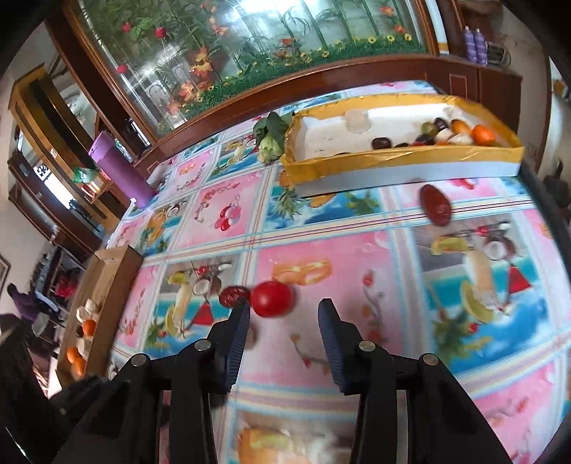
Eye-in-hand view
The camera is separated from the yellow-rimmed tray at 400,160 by 6.7 inches.
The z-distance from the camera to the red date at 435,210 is 5.8 inches.
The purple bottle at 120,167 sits 15.0 inches from the camera.
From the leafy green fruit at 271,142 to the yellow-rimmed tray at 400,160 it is 7.5 inches.
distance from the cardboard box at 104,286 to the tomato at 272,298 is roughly 15.4 inches
